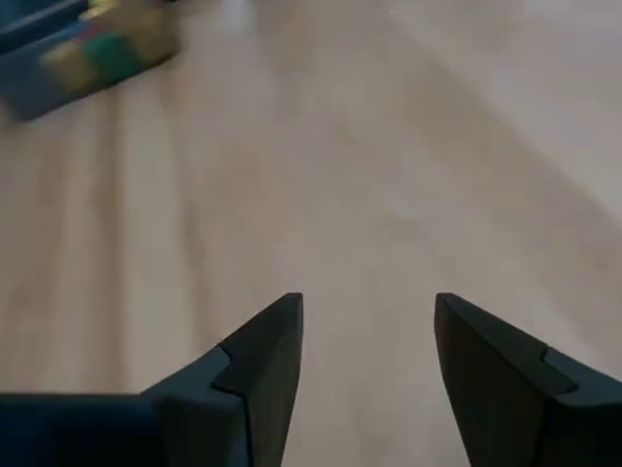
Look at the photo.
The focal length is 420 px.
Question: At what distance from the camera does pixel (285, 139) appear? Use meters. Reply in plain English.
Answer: The depth is 0.281m.

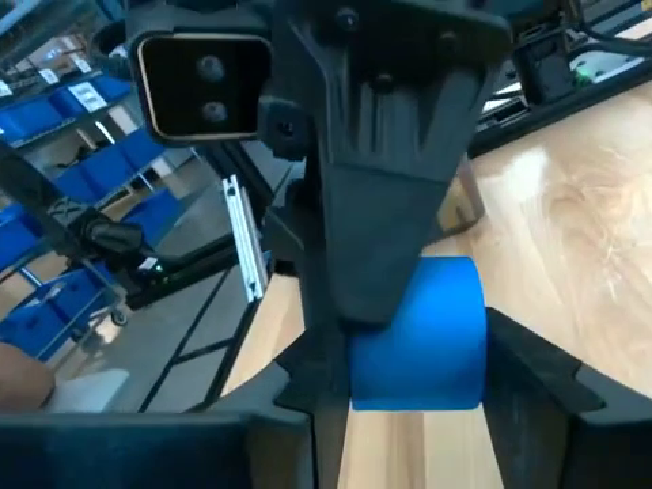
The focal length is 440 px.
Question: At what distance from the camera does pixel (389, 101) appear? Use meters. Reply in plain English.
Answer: The depth is 0.109m.

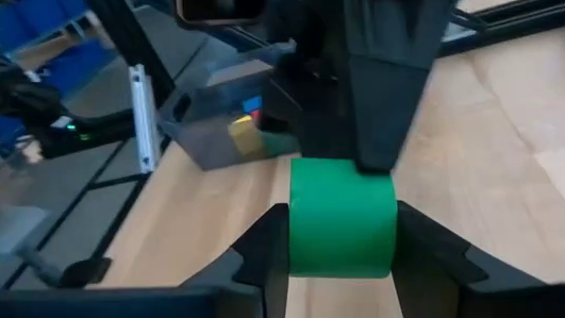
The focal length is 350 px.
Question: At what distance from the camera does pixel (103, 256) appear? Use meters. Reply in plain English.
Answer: The depth is 0.366m.

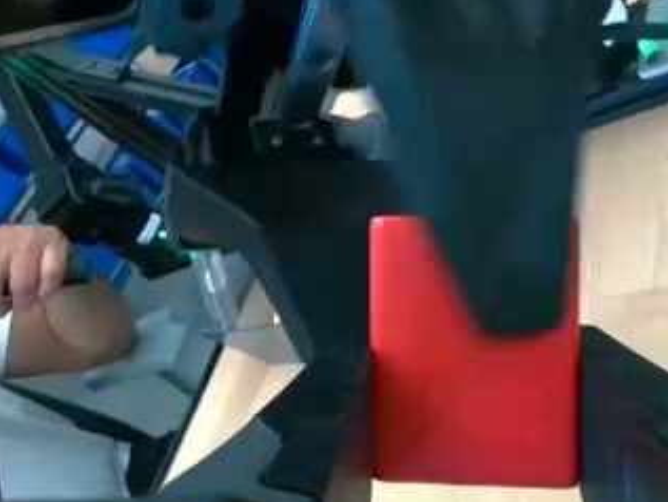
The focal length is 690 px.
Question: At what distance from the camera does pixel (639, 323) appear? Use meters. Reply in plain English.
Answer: The depth is 0.297m.

